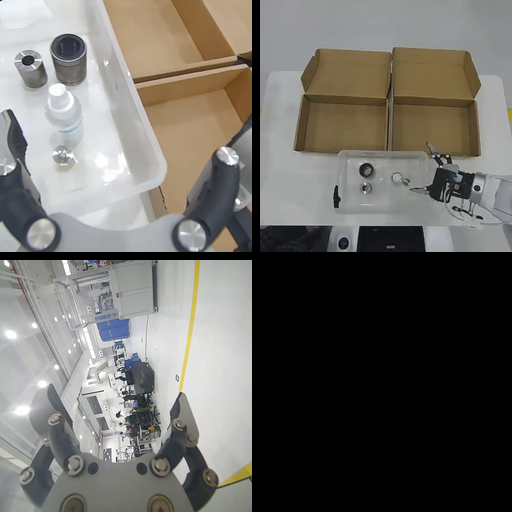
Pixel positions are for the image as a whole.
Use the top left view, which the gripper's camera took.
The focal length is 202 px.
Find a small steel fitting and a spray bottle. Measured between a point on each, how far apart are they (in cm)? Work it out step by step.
Small steel fitting: pixel (63, 158), depth ≈ 24.4 cm
Spray bottle: pixel (64, 119), depth ≈ 21.4 cm
Gap across the image ≈ 5.2 cm
Depth gap = 24.4 - 21.4 = 3.0 cm
Straight-line distance = √(gap across the image² + depth gap²) = √(5.2² + 3.0²) = 6.0 cm
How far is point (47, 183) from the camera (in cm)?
27.1
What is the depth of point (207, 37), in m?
0.387
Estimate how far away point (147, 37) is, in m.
0.408
